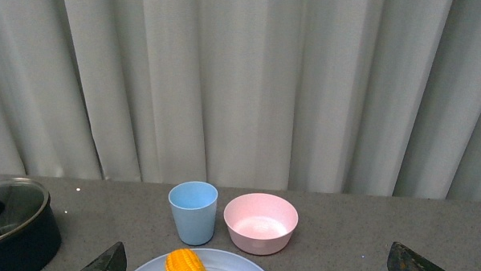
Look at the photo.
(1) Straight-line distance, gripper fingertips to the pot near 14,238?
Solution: ~44.1 cm
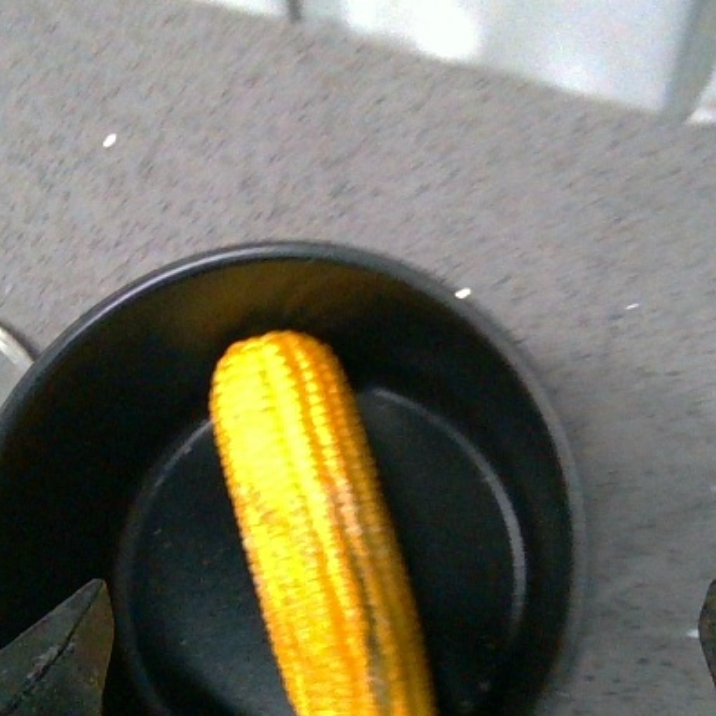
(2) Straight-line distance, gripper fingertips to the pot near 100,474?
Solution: ~18.1 cm
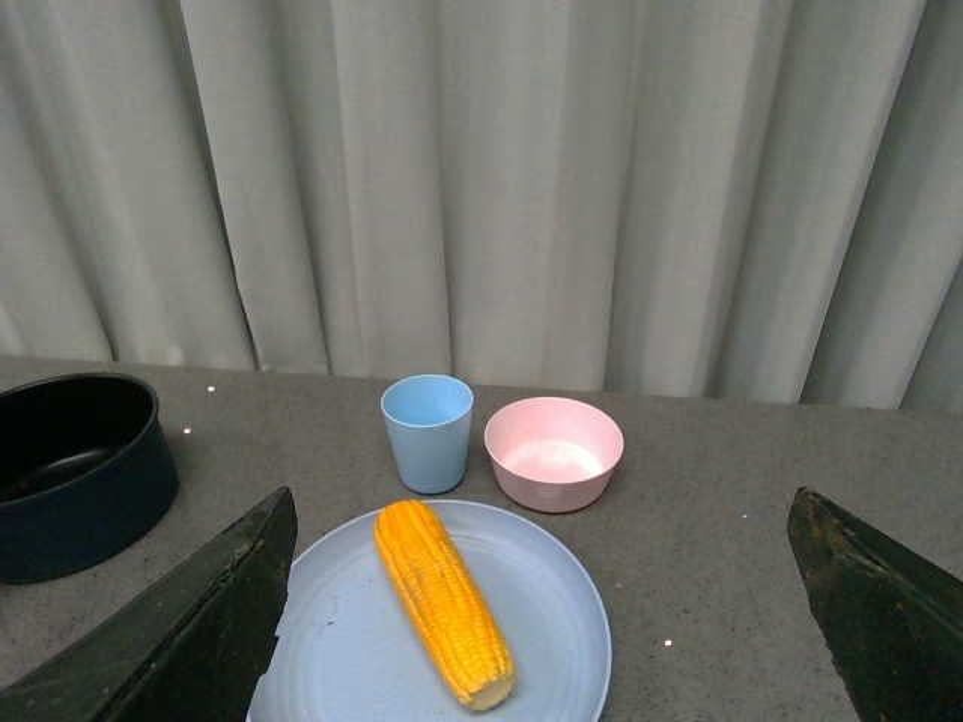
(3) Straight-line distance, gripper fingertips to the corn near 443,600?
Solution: ~29.5 cm
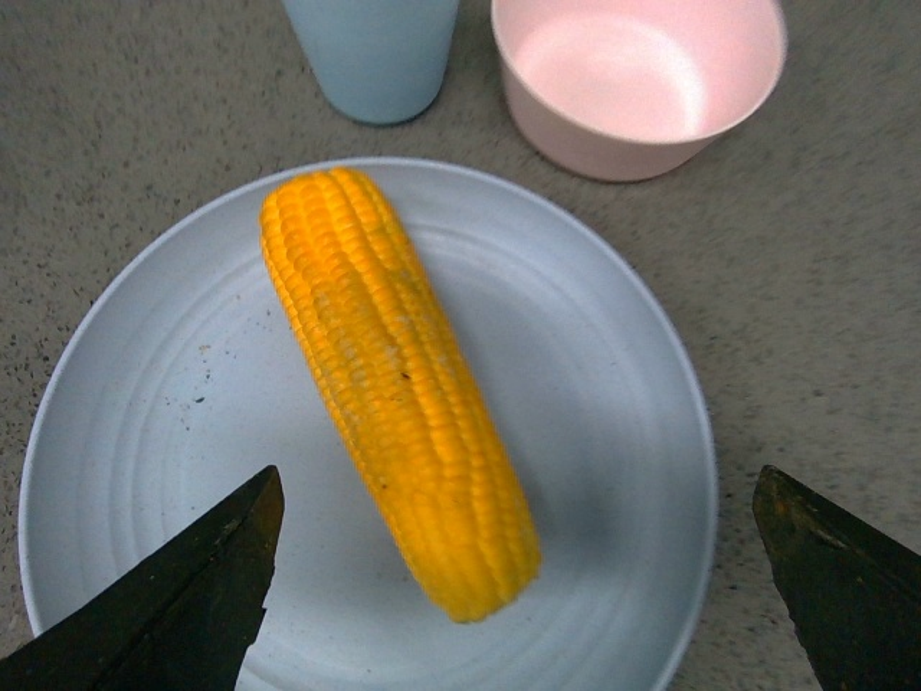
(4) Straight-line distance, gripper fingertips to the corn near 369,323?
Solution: ~8.8 cm
